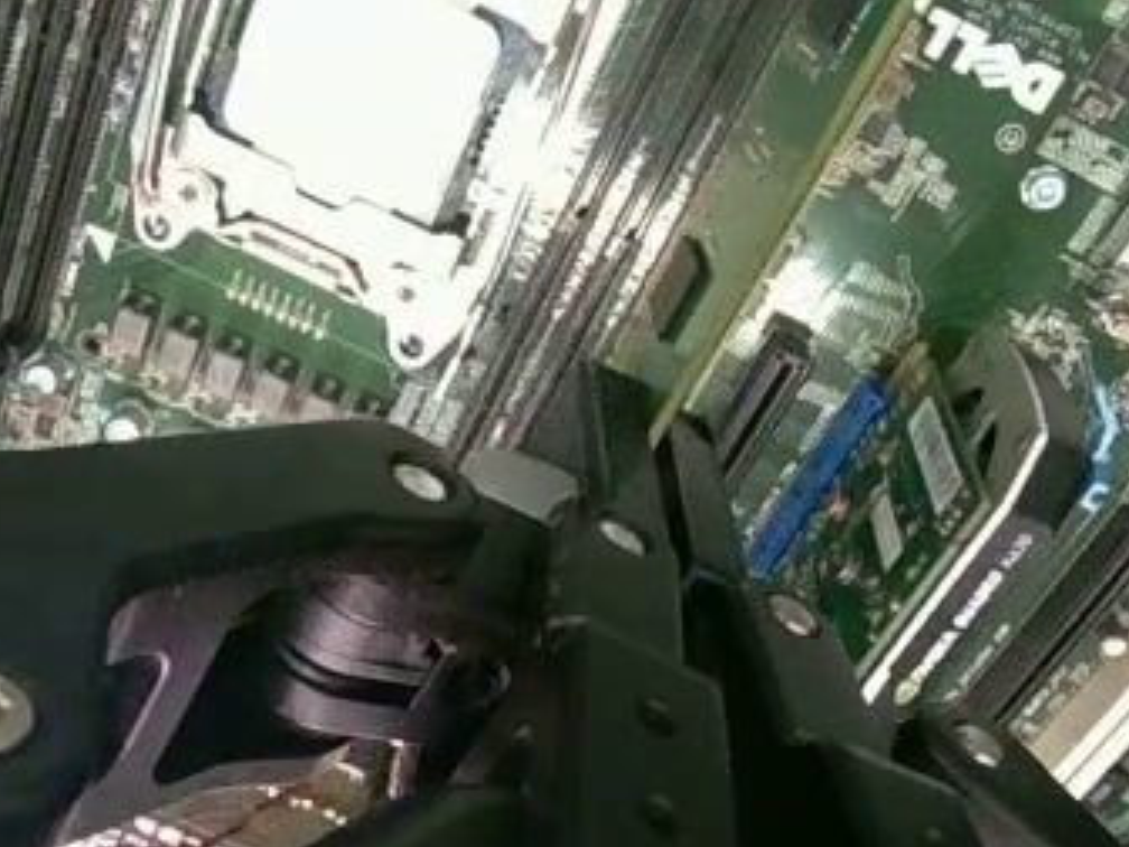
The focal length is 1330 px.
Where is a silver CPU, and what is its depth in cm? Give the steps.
Position in the image: (354, 68)
Opposite edges: (243, 33), (470, 136)
Span in pixels = √((470 - 243)² + (136 - 33)²) = 249 px
True span ≈ 4.4 cm
Depth = focal length × true span / span in pixels = 1330 × 4.4 / 249 = 23.5 cm
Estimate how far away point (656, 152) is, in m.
0.246
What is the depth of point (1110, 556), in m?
0.270
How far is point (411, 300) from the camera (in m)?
0.263
